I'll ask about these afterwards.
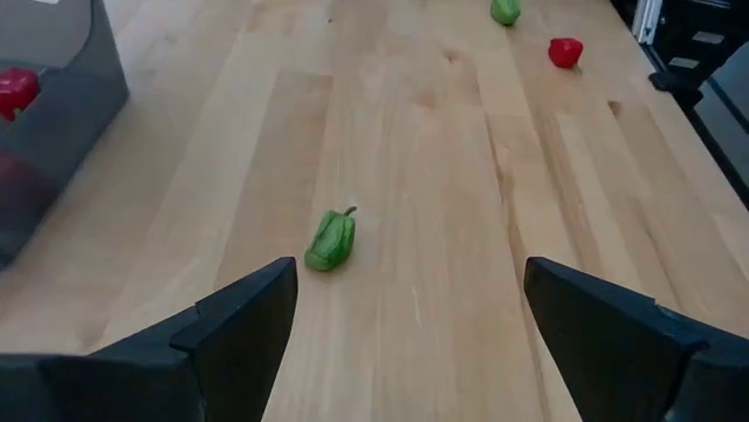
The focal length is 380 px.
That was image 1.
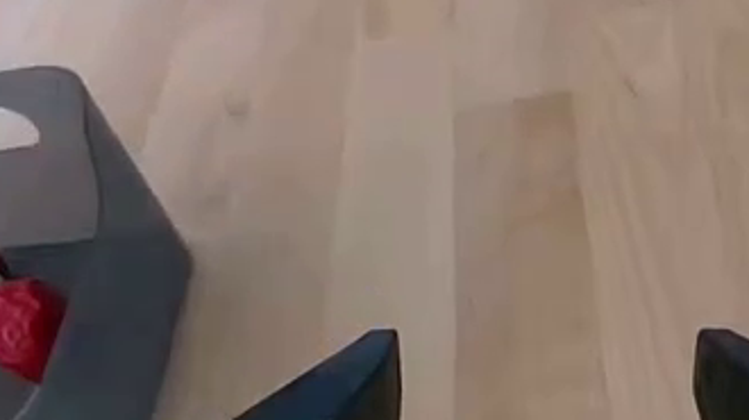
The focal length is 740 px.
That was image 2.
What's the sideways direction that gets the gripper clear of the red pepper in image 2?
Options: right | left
right

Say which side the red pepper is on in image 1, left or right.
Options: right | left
right

